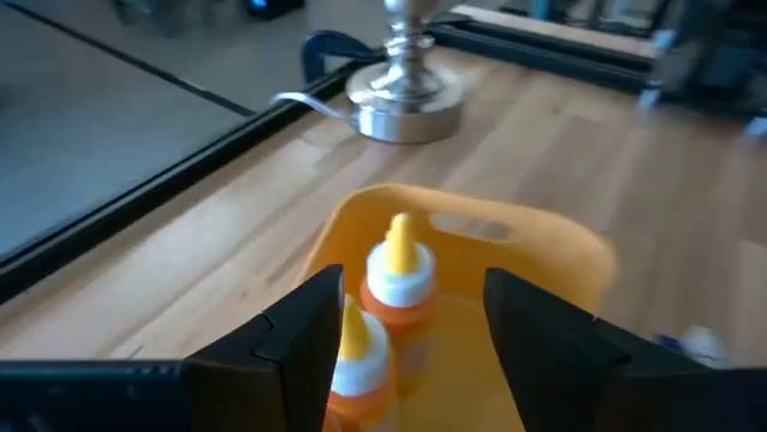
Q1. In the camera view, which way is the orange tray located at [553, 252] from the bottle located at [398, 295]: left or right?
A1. Right.

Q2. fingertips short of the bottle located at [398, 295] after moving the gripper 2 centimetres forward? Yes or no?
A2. Yes.

